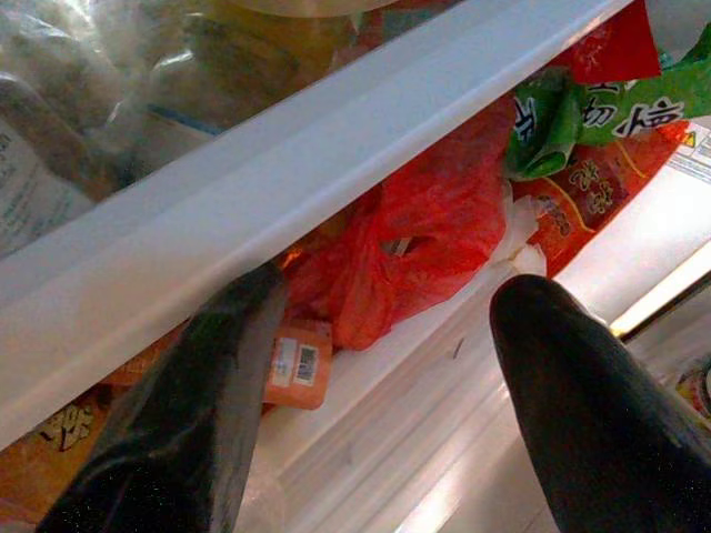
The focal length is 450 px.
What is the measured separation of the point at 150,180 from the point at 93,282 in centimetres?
2.4

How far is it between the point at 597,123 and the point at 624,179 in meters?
0.061

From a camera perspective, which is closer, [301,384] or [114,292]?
[114,292]

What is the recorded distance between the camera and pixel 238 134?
10.1 centimetres

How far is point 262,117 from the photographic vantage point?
10.5 cm

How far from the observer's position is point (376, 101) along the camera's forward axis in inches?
4.35

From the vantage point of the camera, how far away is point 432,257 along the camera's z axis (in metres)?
0.239

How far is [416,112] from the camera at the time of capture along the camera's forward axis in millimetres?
110

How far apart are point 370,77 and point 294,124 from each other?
25mm

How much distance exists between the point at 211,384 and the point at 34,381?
33mm

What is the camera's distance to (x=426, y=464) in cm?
53.9

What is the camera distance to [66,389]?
0.078 metres

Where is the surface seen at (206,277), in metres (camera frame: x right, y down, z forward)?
(-0.029, 0.002, 0.085)

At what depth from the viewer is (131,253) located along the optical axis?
0.280 ft

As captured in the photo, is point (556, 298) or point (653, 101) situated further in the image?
point (653, 101)

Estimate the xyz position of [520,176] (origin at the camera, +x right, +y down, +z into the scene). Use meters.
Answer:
(0.090, -0.050, 0.252)

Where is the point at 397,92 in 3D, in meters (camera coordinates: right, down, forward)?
(0.010, -0.043, 0.112)

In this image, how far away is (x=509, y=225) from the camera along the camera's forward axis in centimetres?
27.0

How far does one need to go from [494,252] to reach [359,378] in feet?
0.360

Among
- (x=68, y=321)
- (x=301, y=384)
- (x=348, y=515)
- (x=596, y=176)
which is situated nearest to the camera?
(x=68, y=321)

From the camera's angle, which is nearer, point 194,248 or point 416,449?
point 194,248

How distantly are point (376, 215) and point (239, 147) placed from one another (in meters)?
0.130

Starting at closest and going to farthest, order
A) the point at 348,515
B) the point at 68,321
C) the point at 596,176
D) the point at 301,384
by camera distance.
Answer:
the point at 68,321
the point at 301,384
the point at 596,176
the point at 348,515
